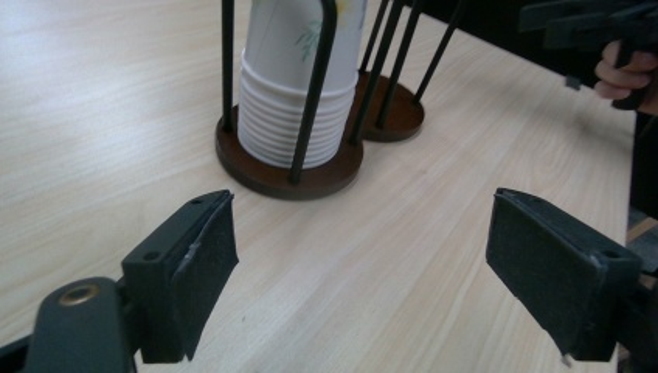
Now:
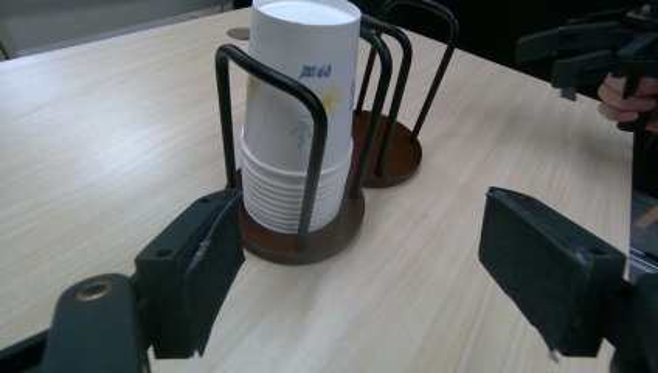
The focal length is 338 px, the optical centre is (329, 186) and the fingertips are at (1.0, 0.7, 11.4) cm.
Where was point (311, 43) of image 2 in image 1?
out of view
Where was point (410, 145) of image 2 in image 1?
[412, 106]
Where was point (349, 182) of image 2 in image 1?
[350, 125]
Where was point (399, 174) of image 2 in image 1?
[401, 129]
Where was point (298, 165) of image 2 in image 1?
[300, 82]
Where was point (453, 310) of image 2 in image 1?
[448, 259]
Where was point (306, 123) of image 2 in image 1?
[313, 31]
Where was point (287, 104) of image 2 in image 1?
[295, 7]
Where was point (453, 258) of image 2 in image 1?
[451, 212]
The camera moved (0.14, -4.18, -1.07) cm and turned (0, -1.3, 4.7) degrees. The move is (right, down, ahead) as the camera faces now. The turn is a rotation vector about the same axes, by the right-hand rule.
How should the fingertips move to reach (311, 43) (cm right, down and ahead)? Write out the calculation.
In image 1: out of view, so can't triangulate
Estimated depth ≈ 15.0 cm
Right of the camera = (x - centre x) · depth / focal length = (311 - 329) · 15.0 / 338 = -0.8 cm
Down from the camera = (y - centre y) · depth / focal length = (43 - 186) · 15.0 / 338 = -6.3 cm
Offset = (right, down, depth) - fingertips = (-0.8, -6.3, 15.0) - (1.0, 0.7, 11.4) = (-1.8, -7.0, 3.6) cm
Between the fingers? no
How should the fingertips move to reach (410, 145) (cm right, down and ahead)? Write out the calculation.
In image 1: (412, 106)
Lens distortion: small
With the camera's turn undone = (412, 106) rotated by (0, 1.3, -4.7) degrees = (413, 99)
Parallax in y = 99 - 145 = -46 px
Pixels from centre = 99 - 186 = -87 px
Depth = (focal length · move down - pixels from centre · move ahead) / parallax = (338 · (-4.18) - (-87) · (-1.07)) / (-46) = (-1412.84 - 93.09) / (-46) = -1505.93 / (-46) = 32.7 cm
Right of the camera = (x - centre x) · depth / focal length = (410 - 329) · 32.7 / 338 = 7.8 cm
Down from the camera = (y - centre y) · depth / focal length = (145 - 186) · 32.7 / 338 = -4.0 cm
Offset = (right, down, depth) - fingertips = (7.8, -4.0, 32.7) - (1.0, 0.7, 11.4) = (6.8, -4.7, 21.3) cm
Between the fingers? no
